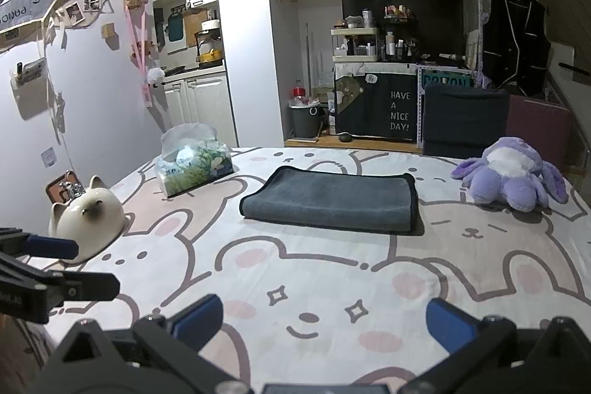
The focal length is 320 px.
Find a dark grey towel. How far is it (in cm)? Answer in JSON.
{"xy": [303, 197], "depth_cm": 56.4}
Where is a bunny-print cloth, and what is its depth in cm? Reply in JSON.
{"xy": [329, 306], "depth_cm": 36.7}
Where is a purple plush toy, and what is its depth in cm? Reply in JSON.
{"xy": [508, 172], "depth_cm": 49.7}
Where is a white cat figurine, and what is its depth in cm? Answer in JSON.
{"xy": [93, 219], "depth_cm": 46.4}
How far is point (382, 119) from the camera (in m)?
2.168
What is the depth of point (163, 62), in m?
2.707
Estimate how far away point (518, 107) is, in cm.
151.1
